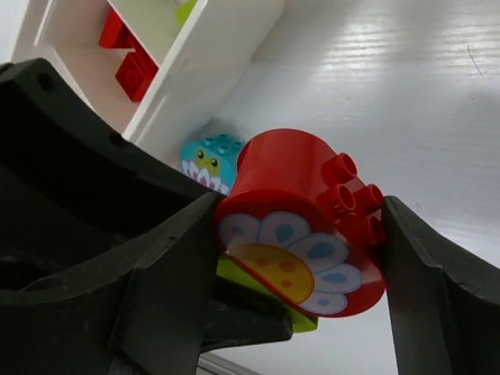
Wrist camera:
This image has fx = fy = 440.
How wide should I open the fingers to get around the lego located at x=299, y=223? -> 4.9 centimetres
Distance of the lego located at x=299, y=223 from the lens? -> 12.7 centimetres
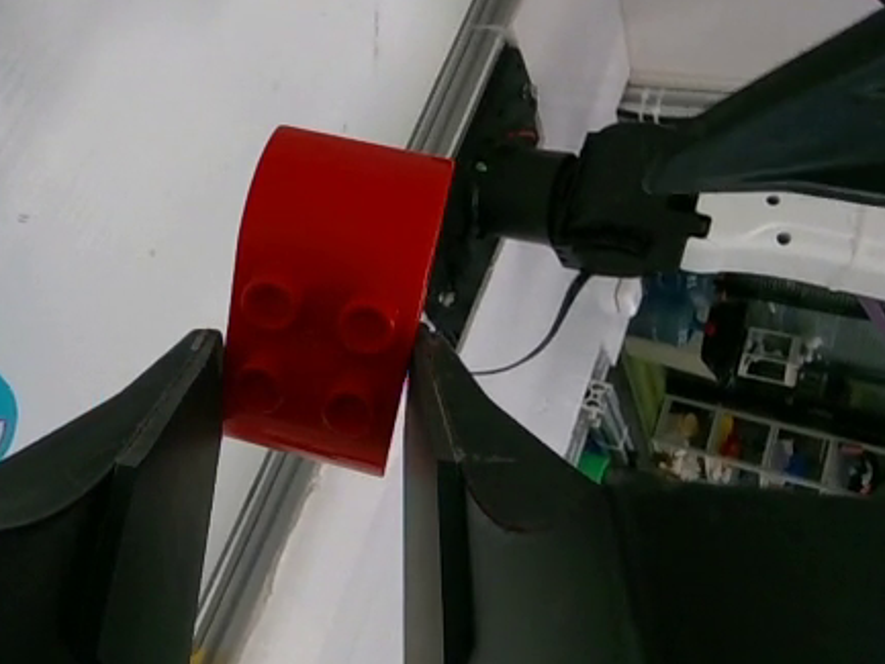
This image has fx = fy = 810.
How wide should I open the fingers to get around the red lego located at x=344, y=213? -> 3.1 centimetres
Distance of the red lego located at x=344, y=213 from the lens? -> 13.0 centimetres
